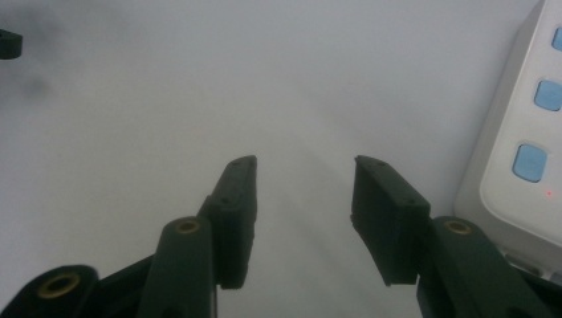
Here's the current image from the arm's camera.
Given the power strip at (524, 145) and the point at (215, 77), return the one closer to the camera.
the power strip at (524, 145)
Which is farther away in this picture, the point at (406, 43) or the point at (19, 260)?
the point at (406, 43)
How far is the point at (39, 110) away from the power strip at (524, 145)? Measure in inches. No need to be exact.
about 12 inches
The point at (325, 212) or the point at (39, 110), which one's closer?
the point at (325, 212)
